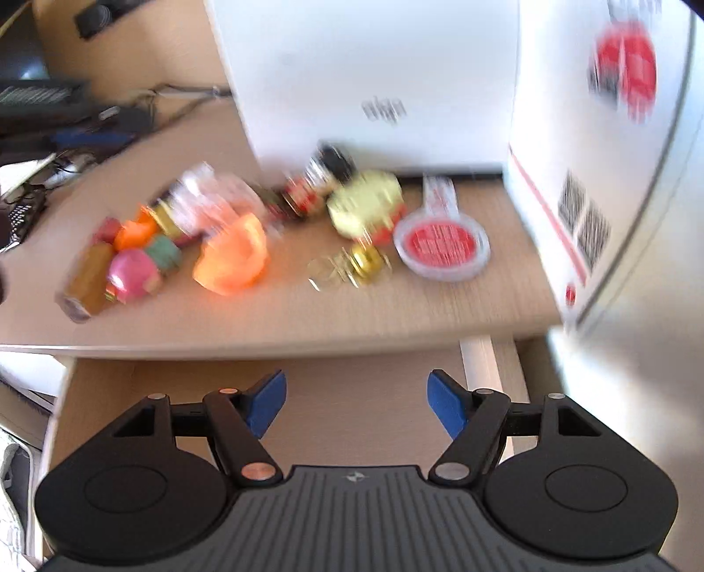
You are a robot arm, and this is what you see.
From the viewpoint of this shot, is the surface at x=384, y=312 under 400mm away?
Yep

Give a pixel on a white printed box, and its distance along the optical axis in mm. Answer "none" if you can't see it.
x=593, y=132, 131mm

